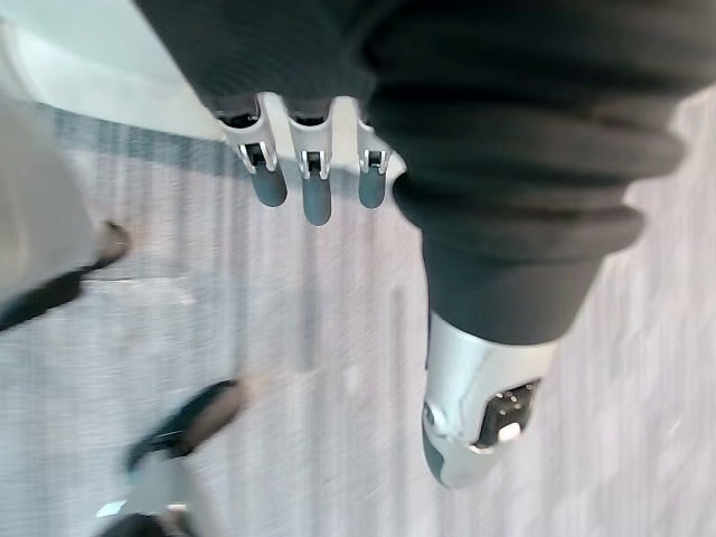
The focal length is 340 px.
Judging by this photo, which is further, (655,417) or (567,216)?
(655,417)

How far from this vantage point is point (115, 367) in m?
0.49

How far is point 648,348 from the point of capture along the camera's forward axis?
1244mm

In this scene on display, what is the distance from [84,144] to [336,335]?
473mm

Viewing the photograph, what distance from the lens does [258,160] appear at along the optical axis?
5.78 inches

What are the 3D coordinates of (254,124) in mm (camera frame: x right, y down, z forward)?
(-39, -53, 119)

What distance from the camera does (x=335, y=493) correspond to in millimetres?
624

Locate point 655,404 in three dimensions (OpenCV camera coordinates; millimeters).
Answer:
(1070, 471, 1239)

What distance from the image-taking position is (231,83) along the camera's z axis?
0.183 feet

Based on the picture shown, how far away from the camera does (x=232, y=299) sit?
555 millimetres

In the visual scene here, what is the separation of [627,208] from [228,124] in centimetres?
11.5

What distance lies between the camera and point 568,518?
983mm

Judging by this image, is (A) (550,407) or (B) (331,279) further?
(A) (550,407)

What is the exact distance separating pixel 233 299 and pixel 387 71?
1.838 ft

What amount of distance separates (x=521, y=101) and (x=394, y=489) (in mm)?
790

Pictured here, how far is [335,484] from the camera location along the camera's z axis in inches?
24.58

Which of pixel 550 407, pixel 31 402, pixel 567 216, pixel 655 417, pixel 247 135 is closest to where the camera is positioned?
pixel 567 216

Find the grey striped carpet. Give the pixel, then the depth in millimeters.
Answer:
[280,369], 585 millimeters
